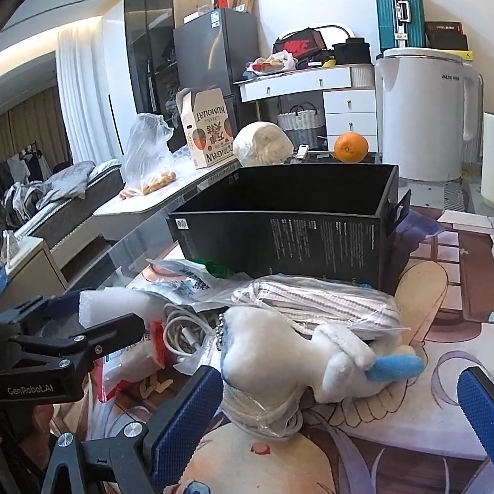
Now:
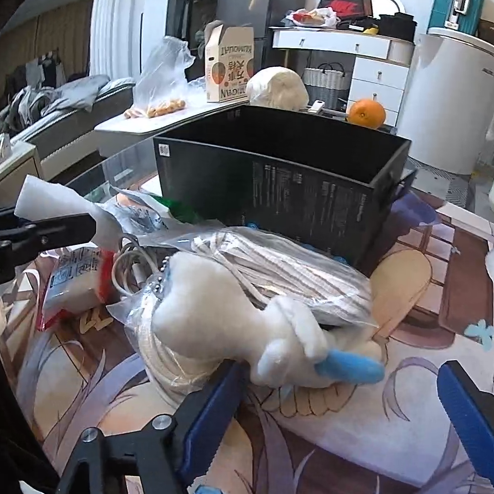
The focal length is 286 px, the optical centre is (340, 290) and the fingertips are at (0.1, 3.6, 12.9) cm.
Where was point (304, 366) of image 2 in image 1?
[358, 376]
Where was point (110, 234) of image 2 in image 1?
[155, 307]
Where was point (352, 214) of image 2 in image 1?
[366, 245]
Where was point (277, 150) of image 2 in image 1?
[285, 204]
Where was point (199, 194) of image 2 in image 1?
[225, 255]
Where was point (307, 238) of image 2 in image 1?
[332, 275]
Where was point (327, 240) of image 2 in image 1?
[350, 272]
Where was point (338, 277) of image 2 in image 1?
[366, 298]
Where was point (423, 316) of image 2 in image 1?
[449, 315]
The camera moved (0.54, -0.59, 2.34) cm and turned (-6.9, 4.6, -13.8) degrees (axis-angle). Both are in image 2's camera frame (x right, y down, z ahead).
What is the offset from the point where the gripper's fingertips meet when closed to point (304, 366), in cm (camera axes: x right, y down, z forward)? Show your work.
Match in image 1: (358, 376)
Lens distortion: small
With the camera's turn undone = (358, 376) rotated by (6.9, -4.6, 13.8) degrees = (319, 339)
Shift in y = 339 − 366 = -27 px
Pixels from centre = 339 − 290 = 49 px
Depth = (focal length × move down − pixels from centre × move ahead) ÷ shift = (286 × (-0.59) − 49 × 2.34) ÷ (-27) = (-168.74 − 114.66) ÷ (-27) = -283.4 ÷ (-27) = 10.5 cm
Right of the camera = (x − centre x) × depth ÷ focal length = (304 − 340) × 10.5 ÷ 286 = -1.3 cm
Down from the camera = (y − centre y) × depth ÷ focal length = (366 − 290) × 10.5 ÷ 286 = 2.8 cm
From the fingertips = (right, down, depth) − fingertips = (-1.3, 2.8, 10.5) − (0.1, 3.6, 12.9) = (-1.4, -0.8, -2.4) cm
Would the fingertips close on that exact spot? maybe
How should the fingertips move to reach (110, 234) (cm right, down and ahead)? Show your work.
Match in image 1: (155, 307)
Lens distortion: too large to triangulate
Depth by eye ≈ 13.7 cm
Right of the camera ≈ -15.0 cm
Down from the camera ≈ -3.7 cm
From the fingertips = (right, down, depth) − fingertips = (-15.0, -3.7, 13.7) − (0.1, 3.6, 12.9) = (-15.1, -7.3, 0.8) cm
Would the fingertips close on that exact spot? no
